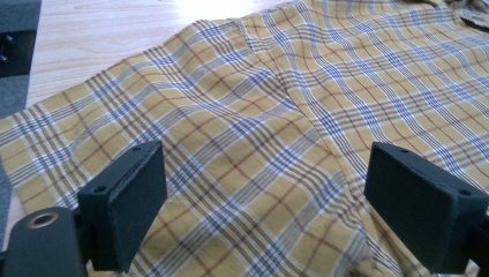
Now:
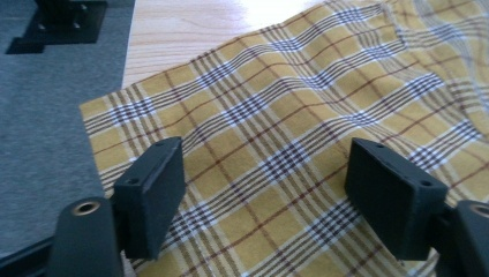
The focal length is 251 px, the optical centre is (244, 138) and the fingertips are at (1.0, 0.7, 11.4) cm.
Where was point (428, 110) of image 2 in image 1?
[264, 93]
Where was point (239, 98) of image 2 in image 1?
[120, 102]
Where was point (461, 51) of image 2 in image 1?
[288, 50]
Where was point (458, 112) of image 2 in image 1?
[283, 92]
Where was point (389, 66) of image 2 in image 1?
[239, 66]
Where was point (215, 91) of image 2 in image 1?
[103, 101]
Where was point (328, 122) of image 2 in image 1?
[181, 107]
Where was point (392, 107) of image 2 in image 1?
[239, 95]
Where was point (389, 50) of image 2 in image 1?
[241, 54]
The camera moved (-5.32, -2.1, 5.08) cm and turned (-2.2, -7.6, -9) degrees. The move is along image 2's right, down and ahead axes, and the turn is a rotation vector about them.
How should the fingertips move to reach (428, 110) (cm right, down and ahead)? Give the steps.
Same point in image 1: (264, 93)
Lens distortion: small
Corrected for the turn = (264, 93) rotated by (2.2, 7.6, 9) degrees = (306, 88)
Parallax in x = 306 - 428 = -122 px
Pixels from centre = 306 - 244 = 62 px
Depth = (focal length * move right - pixels from centre * move ahead) / parallax = (251 * (-5.32) - 62 * 5.08) / (-122) = (-1335.32 - 314.96) / (-122) = -1650.28 / (-122) = 13.5 cm
Right of the camera ≈ 10.0 cm
Down from the camera ≈ -1.6 cm
Offset = (right, down, depth) - fingertips = (10.0, -1.6, 13.5) - (1.0, 0.7, 11.4) = (9.0, -2.3, 2.1) cm
Would the fingertips close on that exact spot? no
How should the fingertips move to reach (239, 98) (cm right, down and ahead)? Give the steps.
Same point in image 1: (120, 102)
Lens distortion: small
Corrected for the turn = (120, 102) rotated by (2.2, 7.6, 9) degrees = (166, 79)
Parallax in x = 166 - 239 = -73 px
Pixels from centre = 166 - 244 = -78 px
Depth = (focal length * move right - pixels from centre * move ahead) / parallax = (251 * (-5.32) - (-78) * 5.08) / (-73) = (-1335.32 - (-396.24)) / (-73) = -939.08 / (-73) = 12.9 cm
Right of the camera = (x - centre x) * depth / focal length = (239 - 244) * 12.9 / 251 = -0.3 cm
Down from the camera = (y - centre y) * depth / focal length = (98 - 138) * 12.9 / 251 = -2.1 cm
Offset = (right, down, depth) - fingertips = (-0.3, -2.1, 12.9) - (1.0, 0.7, 11.4) = (-1.3, -2.8, 1.5) cm
Would the fingertips close on that exact spot? no
